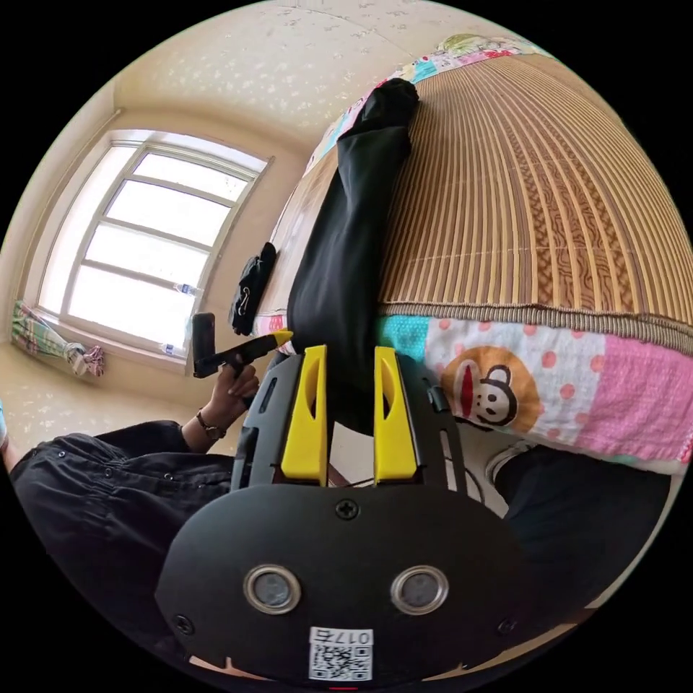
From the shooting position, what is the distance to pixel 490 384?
0.358 ft

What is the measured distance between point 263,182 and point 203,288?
101.0cm

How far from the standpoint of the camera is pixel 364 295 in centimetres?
17.9

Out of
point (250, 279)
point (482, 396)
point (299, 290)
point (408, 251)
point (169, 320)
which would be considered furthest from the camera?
point (169, 320)

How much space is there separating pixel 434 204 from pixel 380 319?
13.0cm

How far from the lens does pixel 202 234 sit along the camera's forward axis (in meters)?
1.235

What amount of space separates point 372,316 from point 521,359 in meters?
0.127

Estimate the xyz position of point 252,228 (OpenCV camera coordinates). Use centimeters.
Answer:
(-75.1, -98.2, 130.1)

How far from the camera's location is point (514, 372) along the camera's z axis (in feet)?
0.313

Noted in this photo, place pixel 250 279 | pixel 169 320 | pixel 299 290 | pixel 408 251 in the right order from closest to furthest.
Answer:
pixel 408 251 → pixel 299 290 → pixel 250 279 → pixel 169 320

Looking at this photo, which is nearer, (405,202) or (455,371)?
(455,371)

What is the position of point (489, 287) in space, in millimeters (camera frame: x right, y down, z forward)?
(92, -44, 110)

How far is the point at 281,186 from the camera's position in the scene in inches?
51.70

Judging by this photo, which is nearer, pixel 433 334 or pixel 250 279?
pixel 433 334

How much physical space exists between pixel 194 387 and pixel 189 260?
0.998 m

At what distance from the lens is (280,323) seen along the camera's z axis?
430mm

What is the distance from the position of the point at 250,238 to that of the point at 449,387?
1.709 metres

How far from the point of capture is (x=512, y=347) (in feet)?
0.314

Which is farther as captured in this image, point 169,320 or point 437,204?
point 169,320

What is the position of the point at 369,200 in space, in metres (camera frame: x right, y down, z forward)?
(0.023, -0.164, 0.179)

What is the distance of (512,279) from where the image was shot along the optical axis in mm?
98

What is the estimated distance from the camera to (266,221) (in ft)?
4.387

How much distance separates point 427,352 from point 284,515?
13.3cm
